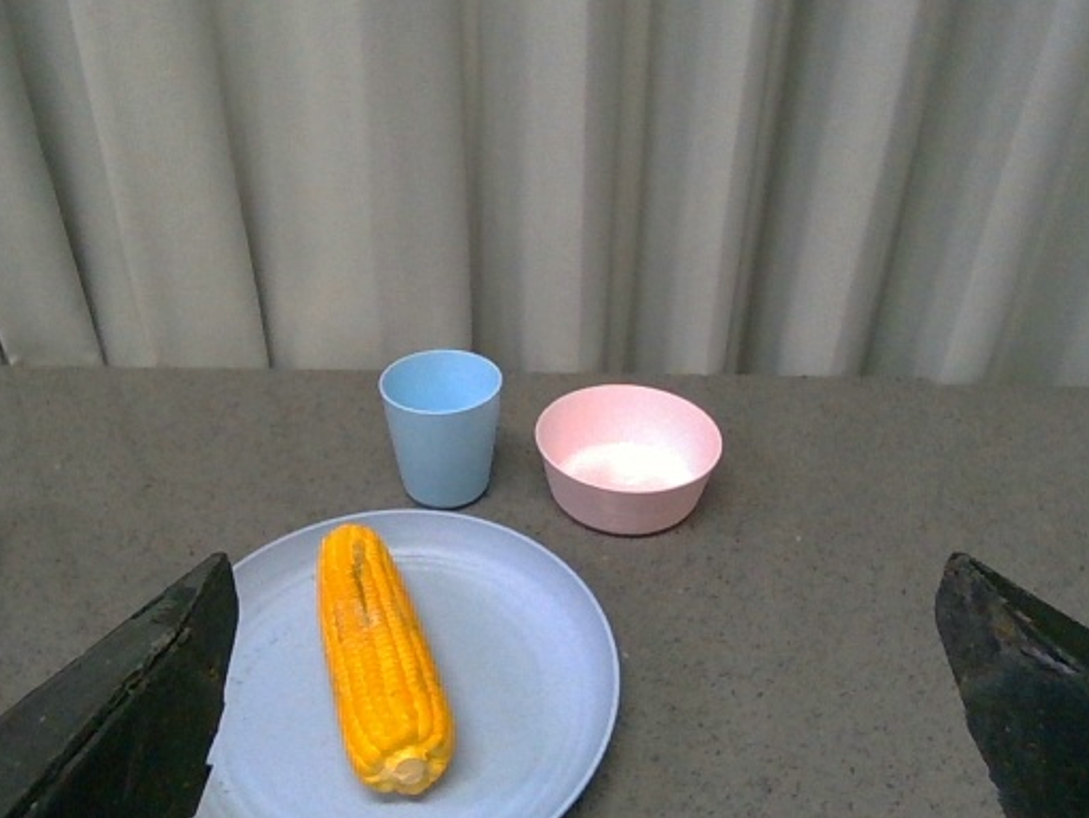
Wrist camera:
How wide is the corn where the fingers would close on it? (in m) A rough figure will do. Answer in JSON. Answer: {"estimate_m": 0.05}
